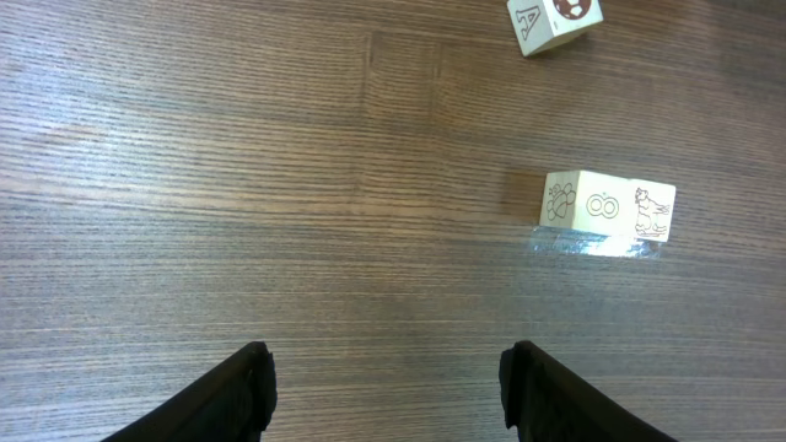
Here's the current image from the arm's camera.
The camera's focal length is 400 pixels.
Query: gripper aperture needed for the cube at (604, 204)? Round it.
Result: 3 cm.
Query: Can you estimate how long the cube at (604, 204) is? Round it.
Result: 6 cm.
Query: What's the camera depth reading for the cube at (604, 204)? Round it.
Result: 20 cm.
